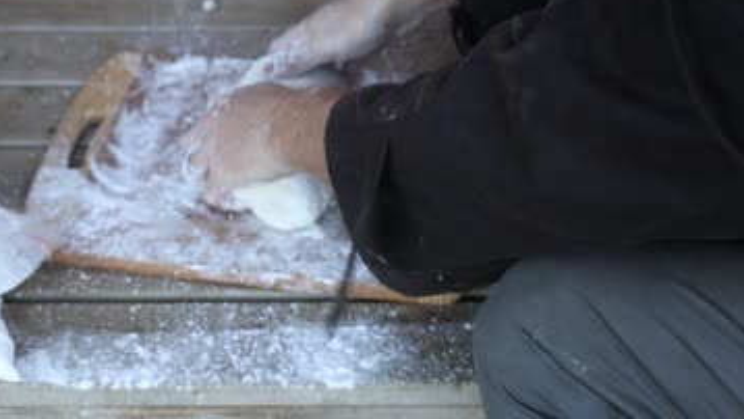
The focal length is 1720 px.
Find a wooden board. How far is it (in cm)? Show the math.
Pixel: (102, 125)
Opposite edges: (52, 142), (446, 303)
Size in pixels = sqrt((446 - 52)^2 + (303 - 142)^2) = 426 px
True size ≈ 41.7 cm
Depth = focal length * true size / size in pixels = 1720 * 41.7 / 426 = 168.4 cm
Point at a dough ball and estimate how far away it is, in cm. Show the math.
Pixel: (287, 202)
Opposite edges: (235, 200), (328, 202)
Size in pixels = sqrt((328 - 235)^2 + (202 - 200)^2) = 93 px
True size ≈ 8.3 cm
Depth = focal length * true size / size in pixels = 1720 * 8.3 / 93 = 153.5 cm
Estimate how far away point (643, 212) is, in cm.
120.0
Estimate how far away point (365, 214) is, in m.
1.32
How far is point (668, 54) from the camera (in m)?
1.15
